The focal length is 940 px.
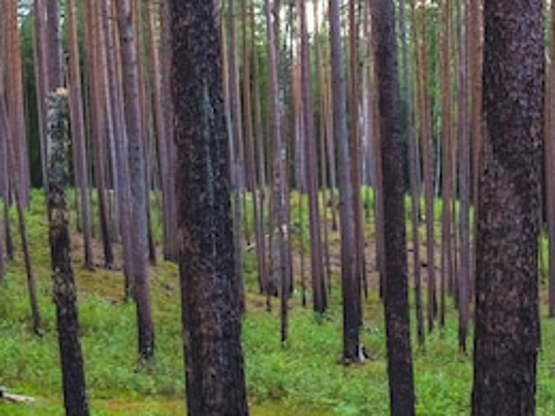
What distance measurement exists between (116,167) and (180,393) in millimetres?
7384

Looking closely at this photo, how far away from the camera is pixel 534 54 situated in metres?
5.00

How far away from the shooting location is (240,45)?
94.1 feet

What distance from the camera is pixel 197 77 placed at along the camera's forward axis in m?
5.13

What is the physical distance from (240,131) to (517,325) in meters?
22.1

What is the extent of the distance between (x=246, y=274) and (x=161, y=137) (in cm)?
787

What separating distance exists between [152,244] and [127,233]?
9.89 meters

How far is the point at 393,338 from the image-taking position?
9806 mm

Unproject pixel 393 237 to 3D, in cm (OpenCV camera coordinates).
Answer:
(125, 32, 1003)

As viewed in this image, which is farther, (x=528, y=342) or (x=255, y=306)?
(x=255, y=306)

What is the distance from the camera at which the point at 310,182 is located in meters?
22.3

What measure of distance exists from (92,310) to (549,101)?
10665 millimetres

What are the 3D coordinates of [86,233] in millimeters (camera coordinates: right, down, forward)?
(-4933, 686, 24758)

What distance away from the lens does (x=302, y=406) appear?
14792 mm

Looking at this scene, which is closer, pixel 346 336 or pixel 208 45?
pixel 208 45

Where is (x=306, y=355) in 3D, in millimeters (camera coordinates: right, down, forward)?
(589, 2977, 18850)

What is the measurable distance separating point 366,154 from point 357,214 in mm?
22471

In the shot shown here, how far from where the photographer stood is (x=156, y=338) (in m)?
19.3

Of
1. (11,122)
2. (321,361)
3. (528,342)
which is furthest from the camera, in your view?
(11,122)

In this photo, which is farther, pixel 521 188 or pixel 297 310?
pixel 297 310

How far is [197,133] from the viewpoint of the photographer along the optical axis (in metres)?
5.15

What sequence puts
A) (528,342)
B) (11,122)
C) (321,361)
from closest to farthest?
(528,342)
(321,361)
(11,122)

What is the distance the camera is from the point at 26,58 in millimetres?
45790
